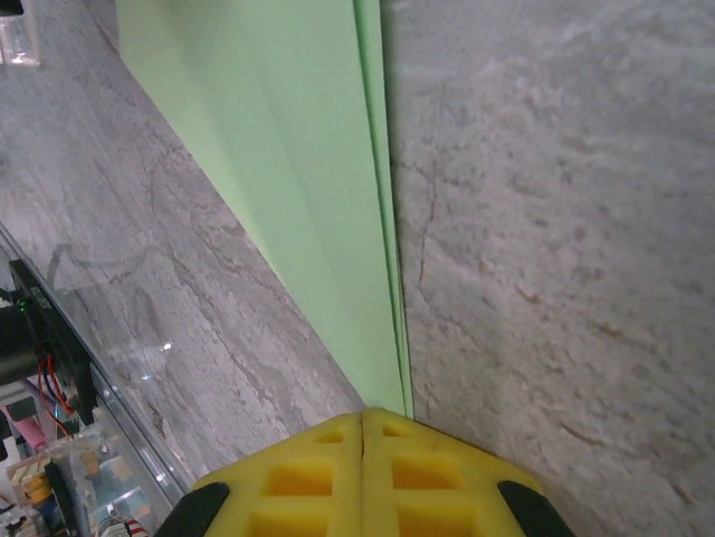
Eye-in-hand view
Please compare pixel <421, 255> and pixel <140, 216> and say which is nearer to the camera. pixel <421, 255>
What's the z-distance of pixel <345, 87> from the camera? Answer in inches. 2.9
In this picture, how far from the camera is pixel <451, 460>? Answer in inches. 2.8
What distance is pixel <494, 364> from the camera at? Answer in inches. 2.7
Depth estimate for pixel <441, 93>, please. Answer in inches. 2.5
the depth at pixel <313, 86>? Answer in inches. 3.1
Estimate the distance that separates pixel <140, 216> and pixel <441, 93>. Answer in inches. 5.4
